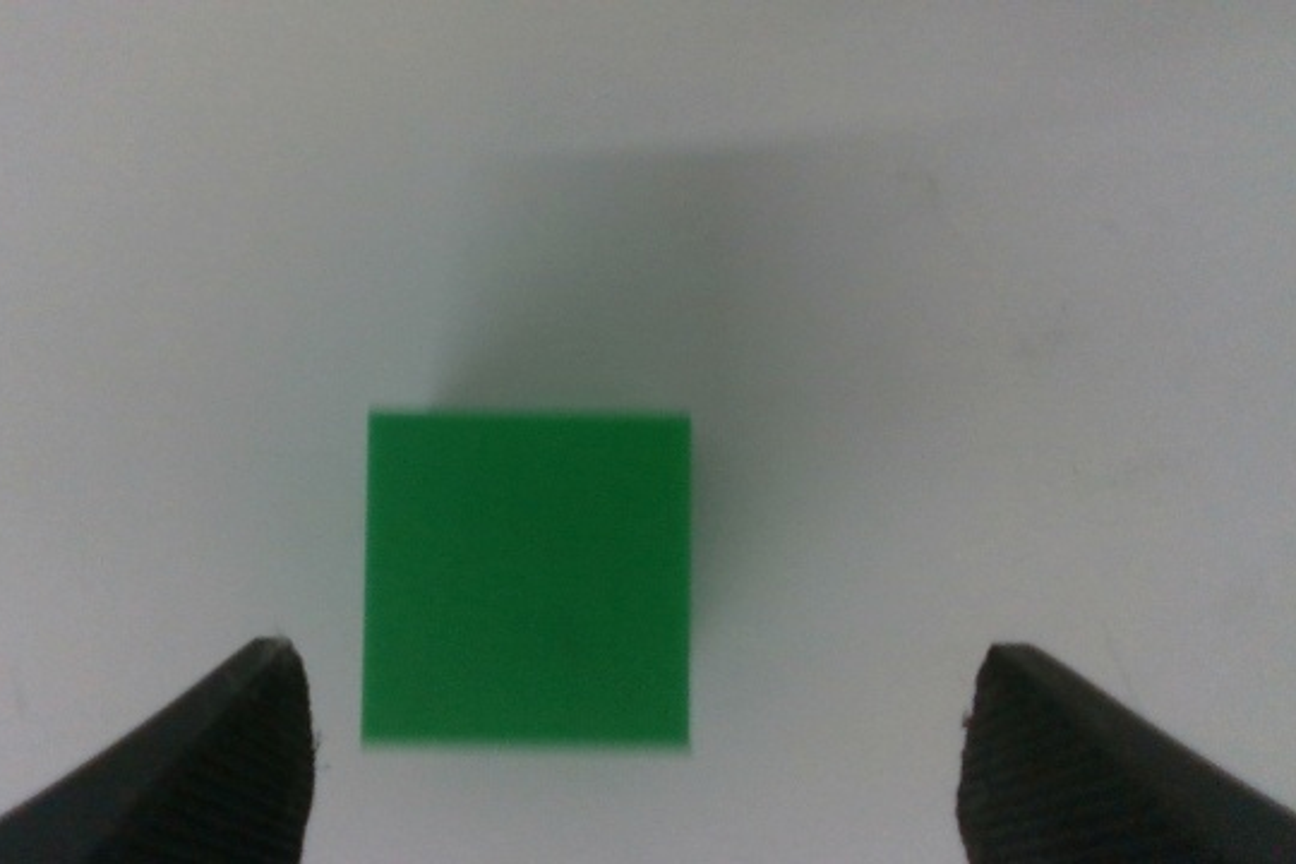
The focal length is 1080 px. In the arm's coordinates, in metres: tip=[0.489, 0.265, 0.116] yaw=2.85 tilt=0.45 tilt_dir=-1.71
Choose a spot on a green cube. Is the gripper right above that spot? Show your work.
Green cube: pixel (526, 577)
Where the gripper would land: (644, 659)
Gap right in the image ≈ -0.018 m
Gap up in the image ≈ 0.014 m
Image right, in the arm's axes = (cos(yaw), sin(yaw)) = (cos(2.85), sin(2.85)) = (-0.958, 0.287)
Image up, in the arm's axes = (-sin(yaw), cos(yaw)) = (-0.287, -0.958)
Move = gap right × image right + gap up × image up = -0.018 × (-0.958, 0.287) + 0.014 × (-0.287, -0.958) = (0.013, -0.019) m
Target = tip + move = (0.489, 0.265) + (0.013, -0.019) = (0.502, 0.246) m
Length of the move = √(0.013² + (-0.019)²) = 0.023 m
Lined up (within 0.02 m)? 0.023 ≥ 0.02, so no
